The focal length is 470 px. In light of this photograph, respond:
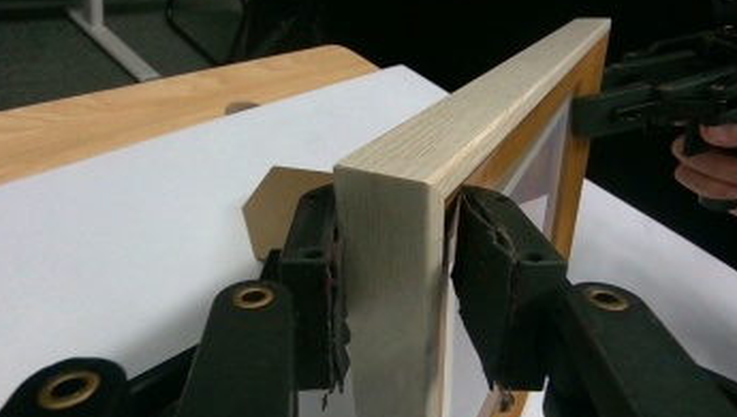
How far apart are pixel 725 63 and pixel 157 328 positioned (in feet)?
1.15

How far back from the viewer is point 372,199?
8.9 centimetres

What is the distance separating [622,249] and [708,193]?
158mm

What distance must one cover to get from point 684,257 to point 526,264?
0.51m

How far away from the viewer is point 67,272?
9.60 inches

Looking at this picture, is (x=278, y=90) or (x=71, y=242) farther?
(x=278, y=90)

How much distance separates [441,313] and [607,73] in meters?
0.26

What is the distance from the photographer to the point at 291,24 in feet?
5.01

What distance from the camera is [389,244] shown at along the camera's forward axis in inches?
3.55

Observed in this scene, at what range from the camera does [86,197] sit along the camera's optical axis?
284 mm

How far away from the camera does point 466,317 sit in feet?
0.31

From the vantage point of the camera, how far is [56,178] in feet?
0.94

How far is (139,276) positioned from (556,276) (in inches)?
9.59

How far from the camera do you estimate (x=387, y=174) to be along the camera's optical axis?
0.09 meters

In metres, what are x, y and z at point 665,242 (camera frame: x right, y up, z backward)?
(0.314, -0.036, -0.495)

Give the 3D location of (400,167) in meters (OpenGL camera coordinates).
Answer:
(0.006, 0.008, -0.088)

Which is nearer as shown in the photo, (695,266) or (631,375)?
(631,375)

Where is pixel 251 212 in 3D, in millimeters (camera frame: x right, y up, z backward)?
(-78, -3, -307)

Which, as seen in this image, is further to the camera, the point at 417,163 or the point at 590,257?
the point at 590,257

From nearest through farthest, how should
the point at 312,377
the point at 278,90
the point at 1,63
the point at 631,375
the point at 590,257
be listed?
the point at 631,375, the point at 312,377, the point at 590,257, the point at 278,90, the point at 1,63

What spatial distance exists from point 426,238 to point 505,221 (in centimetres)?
1.5

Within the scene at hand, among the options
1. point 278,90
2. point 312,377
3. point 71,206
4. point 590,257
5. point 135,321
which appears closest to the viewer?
point 312,377

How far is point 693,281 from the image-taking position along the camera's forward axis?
17.99 inches
